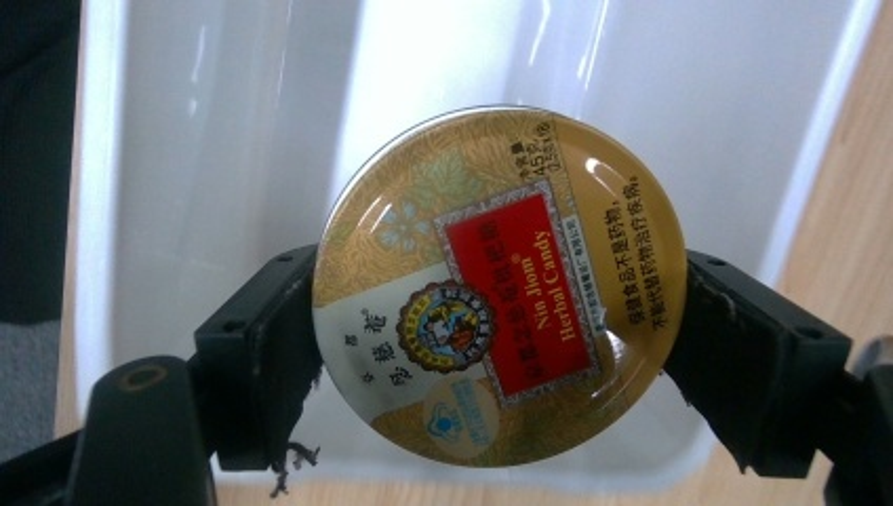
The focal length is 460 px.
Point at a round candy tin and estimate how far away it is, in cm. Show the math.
Position in the image: (500, 279)
Endpoints: (314, 286), (683, 286)
Size in the image = 683 − 314 = 369 px
Real size ≈ 6.6 cm
Depth = focal length × real size ÷ size in the image = 460 × 6.6 ÷ 369 = 8.2 cm
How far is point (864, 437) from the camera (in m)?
0.061
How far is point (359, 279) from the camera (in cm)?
7.9
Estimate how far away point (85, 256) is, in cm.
21.5
